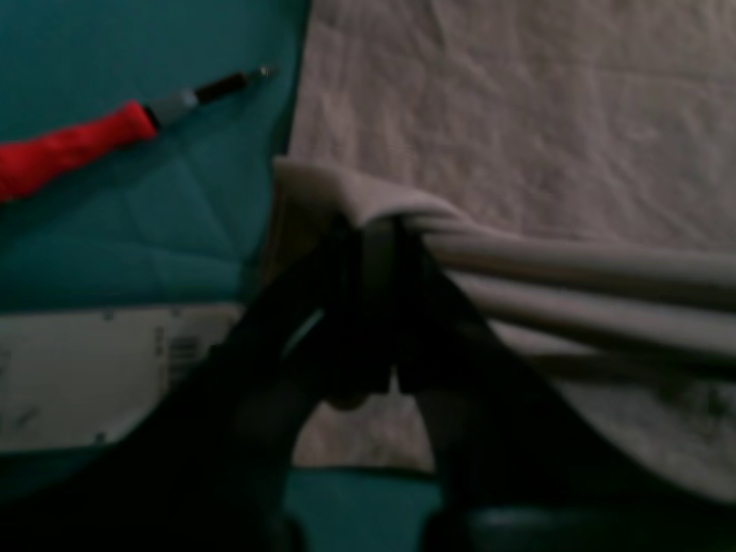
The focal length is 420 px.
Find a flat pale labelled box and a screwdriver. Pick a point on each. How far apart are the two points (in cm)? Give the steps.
Flat pale labelled box: pixel (43, 375), depth ≈ 14.0 cm
Screwdriver: pixel (50, 157), depth ≈ 16.2 cm
Difference across the image ≈ 8.2 cm
Depth difference = 16.2 - 14.0 = 2.2 cm
Total distance = √(difference across the image² + depth difference²) = √(8.2² + 2.2²) = 8.5 cm
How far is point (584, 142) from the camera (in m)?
0.200
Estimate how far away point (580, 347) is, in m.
0.164
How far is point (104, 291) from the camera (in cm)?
16.2
